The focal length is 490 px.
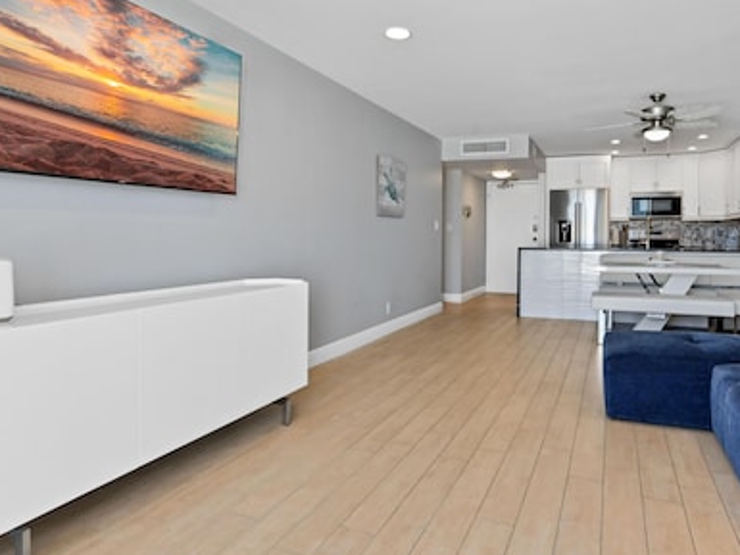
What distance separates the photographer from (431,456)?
250cm

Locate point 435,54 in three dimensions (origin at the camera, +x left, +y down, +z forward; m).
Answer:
(-0.49, -1.62, 3.43)

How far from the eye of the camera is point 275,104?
139 inches

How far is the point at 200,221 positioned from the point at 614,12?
271cm

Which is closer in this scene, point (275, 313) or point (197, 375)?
point (197, 375)

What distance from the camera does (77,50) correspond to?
2.28m

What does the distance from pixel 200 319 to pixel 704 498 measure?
2.34 meters

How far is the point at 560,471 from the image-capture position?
7.46 feet

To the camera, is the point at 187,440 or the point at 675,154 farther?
the point at 675,154

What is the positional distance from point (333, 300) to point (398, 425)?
65.1 inches

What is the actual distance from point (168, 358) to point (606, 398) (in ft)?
7.81

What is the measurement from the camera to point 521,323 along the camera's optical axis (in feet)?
19.6

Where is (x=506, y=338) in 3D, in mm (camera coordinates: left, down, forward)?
(-1490, 645, 5115)

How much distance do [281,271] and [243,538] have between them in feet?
6.73

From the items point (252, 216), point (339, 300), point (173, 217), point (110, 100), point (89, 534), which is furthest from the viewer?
point (339, 300)

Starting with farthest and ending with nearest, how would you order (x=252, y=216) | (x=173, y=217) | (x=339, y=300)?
1. (x=339, y=300)
2. (x=252, y=216)
3. (x=173, y=217)

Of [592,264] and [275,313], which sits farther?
[592,264]

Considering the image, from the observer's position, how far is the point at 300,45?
341cm

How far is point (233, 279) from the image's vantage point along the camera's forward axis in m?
3.29

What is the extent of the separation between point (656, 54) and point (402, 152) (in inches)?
111

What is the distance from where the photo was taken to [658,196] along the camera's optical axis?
694 centimetres

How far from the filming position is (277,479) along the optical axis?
237 cm

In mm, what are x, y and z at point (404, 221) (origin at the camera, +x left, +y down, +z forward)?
(-438, -653, 5576)
